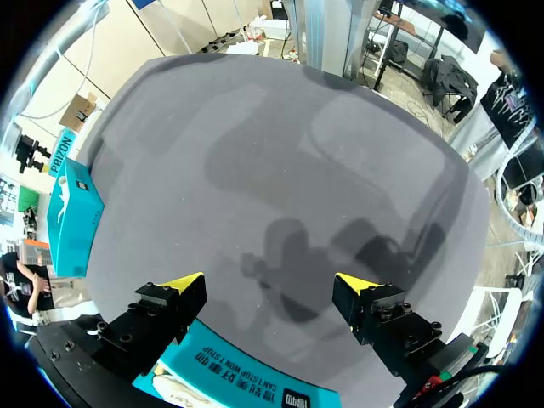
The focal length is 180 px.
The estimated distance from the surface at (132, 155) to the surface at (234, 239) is 406 mm.
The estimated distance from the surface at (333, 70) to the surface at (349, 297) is 884 mm.
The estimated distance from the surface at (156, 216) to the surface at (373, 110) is 535 mm.
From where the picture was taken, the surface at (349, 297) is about 82 mm away.
